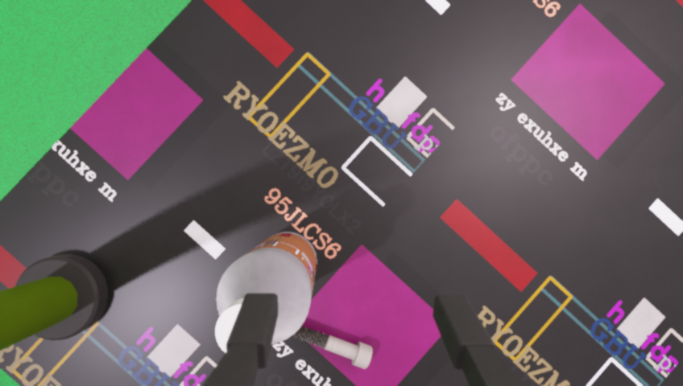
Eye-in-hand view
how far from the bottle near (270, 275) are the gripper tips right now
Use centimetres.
13.1 centimetres from the fingertips.
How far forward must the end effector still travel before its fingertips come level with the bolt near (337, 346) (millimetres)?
224 millimetres in the pointing direction.
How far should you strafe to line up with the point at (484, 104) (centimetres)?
That's 17.1 centimetres right.
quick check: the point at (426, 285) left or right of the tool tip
I'm going with right.
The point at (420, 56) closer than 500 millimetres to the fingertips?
Yep
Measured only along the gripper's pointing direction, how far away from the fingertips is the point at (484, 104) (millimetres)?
Estimated 331 millimetres.
